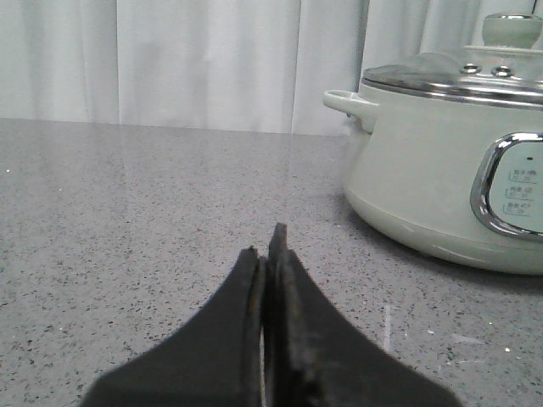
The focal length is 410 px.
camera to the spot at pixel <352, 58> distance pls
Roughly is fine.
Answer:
74 centimeters.
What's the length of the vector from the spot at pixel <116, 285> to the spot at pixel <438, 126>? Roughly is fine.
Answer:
25 centimeters.
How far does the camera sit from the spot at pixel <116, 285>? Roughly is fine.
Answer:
29 centimeters.
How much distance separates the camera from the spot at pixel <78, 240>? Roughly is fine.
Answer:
34 centimeters.
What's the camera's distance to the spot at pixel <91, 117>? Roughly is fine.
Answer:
76 centimeters.
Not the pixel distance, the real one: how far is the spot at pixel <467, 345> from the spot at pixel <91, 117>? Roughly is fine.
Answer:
71 centimeters.
